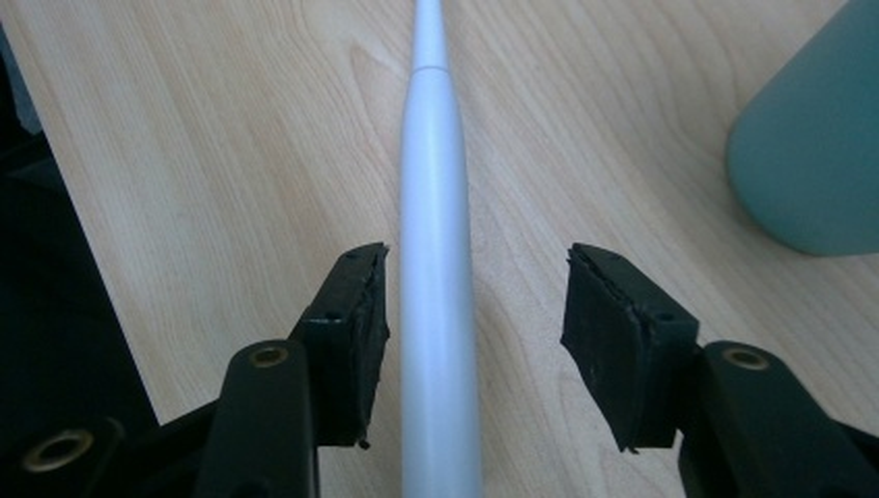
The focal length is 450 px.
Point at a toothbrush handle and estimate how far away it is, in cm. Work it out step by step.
Pixel: (438, 270)
Opposite edges: (402, 249), (470, 248)
Span in pixels = √((470 - 402)² + (249 - 248)²) = 68 px
True span ≈ 2.3 cm
Distance from the camera = focal length × true span / span in pixels = 450 × 2.3 / 68 = 15.2 cm
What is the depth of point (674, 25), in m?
0.188
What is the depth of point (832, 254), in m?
0.159
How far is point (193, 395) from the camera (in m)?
0.161
